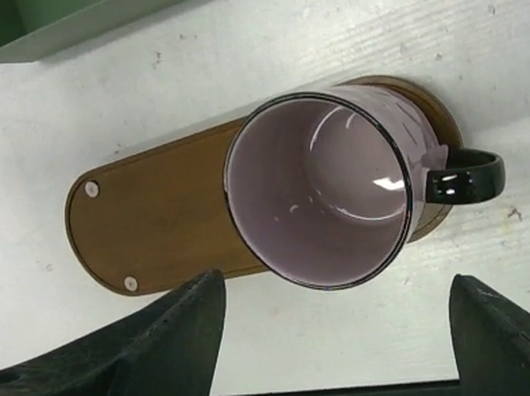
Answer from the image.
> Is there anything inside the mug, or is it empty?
The mug is empty.
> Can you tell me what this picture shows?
A pale purple mug with a black handle rests on a brown board with rounded ends, on a scuffed white surface between two dark gripper fingers, with part of a green object in the corner.
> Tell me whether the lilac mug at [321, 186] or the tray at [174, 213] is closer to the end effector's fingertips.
The lilac mug
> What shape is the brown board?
Long with rounded ends
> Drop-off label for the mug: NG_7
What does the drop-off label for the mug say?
The drop-off label for the mug says NG_7.
